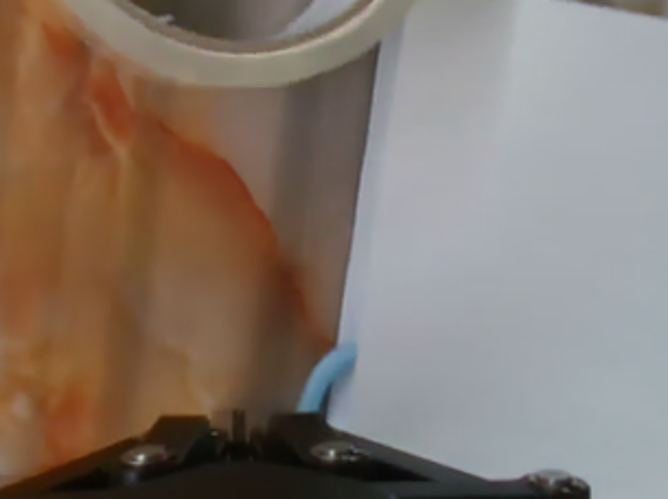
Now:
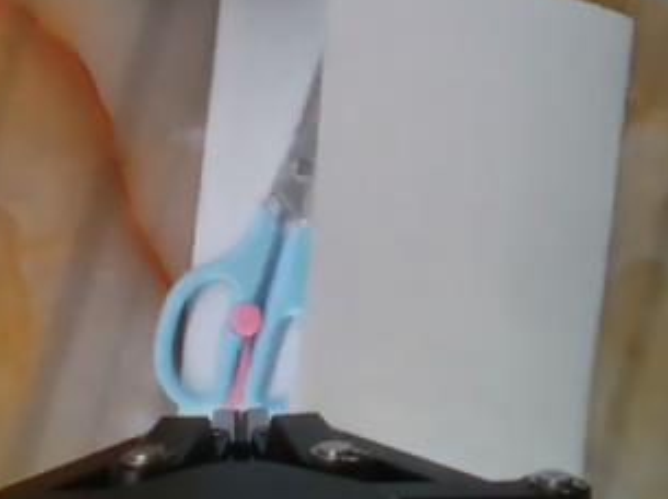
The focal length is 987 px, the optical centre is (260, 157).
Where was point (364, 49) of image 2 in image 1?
[545, 88]
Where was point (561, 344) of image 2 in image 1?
out of view
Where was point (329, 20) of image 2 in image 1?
[500, 63]
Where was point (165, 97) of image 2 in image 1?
[327, 189]
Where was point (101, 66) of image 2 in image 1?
[251, 169]
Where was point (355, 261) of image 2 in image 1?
[571, 333]
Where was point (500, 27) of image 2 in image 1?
out of view
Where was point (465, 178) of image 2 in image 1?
out of view
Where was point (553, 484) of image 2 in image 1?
on the gripper
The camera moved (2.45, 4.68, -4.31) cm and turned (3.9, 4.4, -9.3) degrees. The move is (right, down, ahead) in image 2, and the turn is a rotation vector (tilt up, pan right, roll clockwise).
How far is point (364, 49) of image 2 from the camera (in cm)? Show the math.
Match in image 1: (545, 88)
Lens distortion: small
With the camera's turn undone = (545, 88) rotated by (-3.9, -4.4, 9.3) degrees = (466, 196)
Disparity in y = 196 - 49 = 147 px
Pixels from centre = 196 - 157 = 39 px
Depth = (focal length × move down - pixels from centre × move ahead) / disparity = (987 × 4.68 - 39 × (-4.31)) / 147 = (4619.16 - (-168.09)) / 147 = 4787.25 / 147 = 32.6 cm
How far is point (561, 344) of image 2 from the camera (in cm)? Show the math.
Match in image 1: out of view, so can't triangulate
Depth by eye ≈ 34.6 cm
